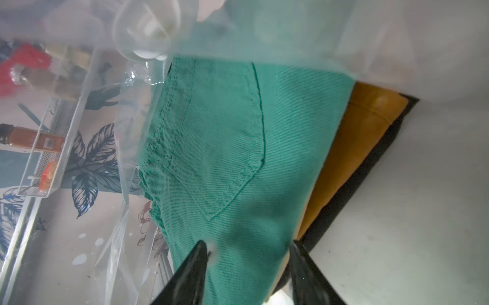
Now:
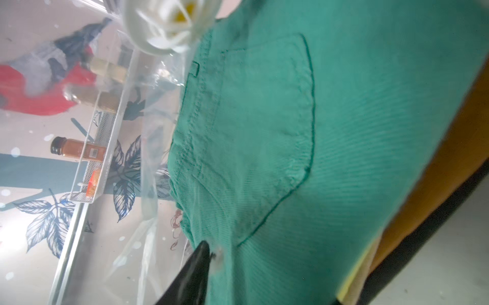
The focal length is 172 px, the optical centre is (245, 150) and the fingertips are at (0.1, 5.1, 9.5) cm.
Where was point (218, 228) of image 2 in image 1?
[186, 211]
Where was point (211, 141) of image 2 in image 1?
[181, 135]
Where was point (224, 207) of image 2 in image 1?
[192, 192]
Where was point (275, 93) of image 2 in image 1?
[237, 100]
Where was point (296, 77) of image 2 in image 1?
[249, 91]
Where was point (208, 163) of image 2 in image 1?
[178, 155]
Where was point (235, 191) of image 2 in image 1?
[202, 178]
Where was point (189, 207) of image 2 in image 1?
[159, 196]
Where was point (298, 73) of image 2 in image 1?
[250, 89]
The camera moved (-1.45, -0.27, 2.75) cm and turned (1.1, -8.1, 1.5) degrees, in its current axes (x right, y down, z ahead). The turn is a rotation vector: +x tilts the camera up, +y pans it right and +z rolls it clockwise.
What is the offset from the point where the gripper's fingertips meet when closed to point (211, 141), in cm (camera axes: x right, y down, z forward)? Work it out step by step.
In image 1: (181, 135)
Lens distortion: small
Corrected for the turn = (181, 135) rotated by (-1.1, 8.1, -1.5) degrees = (207, 140)
Parallax in x = 207 - 211 = -4 px, too small to triangulate
Depth by eye ~ 15.2 cm
Right of the camera = (x - centre x) * depth / focal length = (211 - 245) * 15.2 / 172 = -3.0 cm
Down from the camera = (y - centre y) * depth / focal length = (141 - 150) * 15.2 / 172 = -0.8 cm
From the fingertips = (right, down, depth) - fingertips = (-3.0, -0.8, 15.2) - (0.1, 5.1, 9.5) = (-3.1, -5.9, 5.7) cm
Between the fingers? no
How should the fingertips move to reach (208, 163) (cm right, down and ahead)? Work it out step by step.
In image 1: (178, 155)
Lens distortion: small
Corrected for the turn = (178, 155) rotated by (-1.1, 8.1, -1.5) degrees = (205, 159)
Parallax in y = 159 - 163 = -4 px, too small to triangulate
Depth by eye ~ 15.1 cm
Right of the camera = (x - centre x) * depth / focal length = (208 - 245) * 15.1 / 172 = -3.2 cm
Down from the camera = (y - centre y) * depth / focal length = (163 - 150) * 15.1 / 172 = 1.1 cm
From the fingertips = (right, down, depth) - fingertips = (-3.2, 1.1, 15.1) - (0.1, 5.1, 9.5) = (-3.3, -4.0, 5.6) cm
Between the fingers? no
